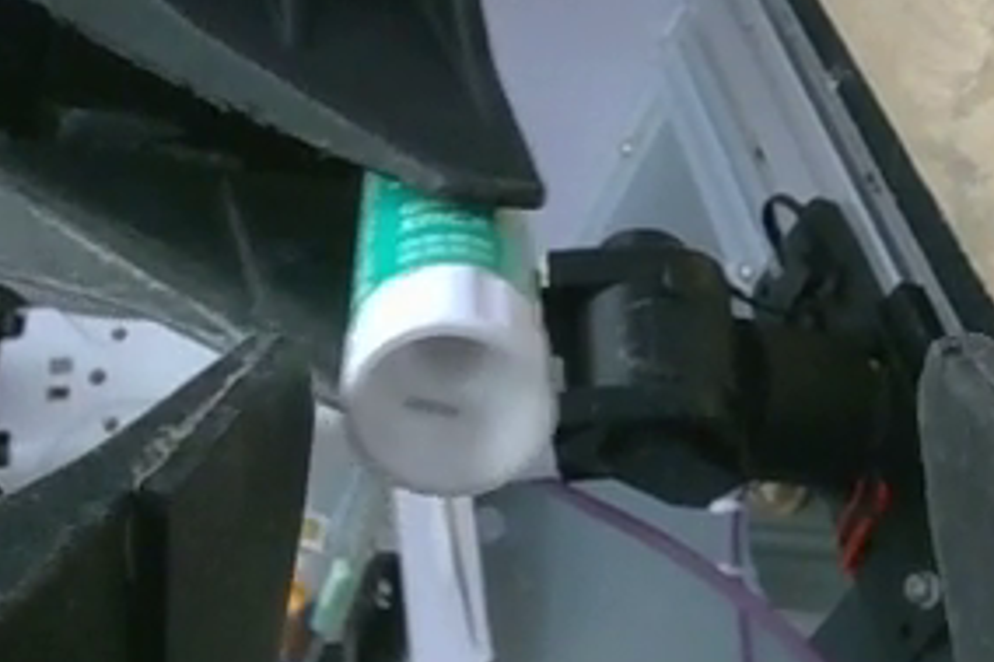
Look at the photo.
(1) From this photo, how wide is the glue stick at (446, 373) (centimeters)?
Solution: About 1.9 centimeters, judging by the image.
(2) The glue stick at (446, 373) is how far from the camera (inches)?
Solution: Roughly 5.6 inches from the viewpoint.
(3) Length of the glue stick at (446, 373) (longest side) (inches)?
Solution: Probably 1.2 inches.
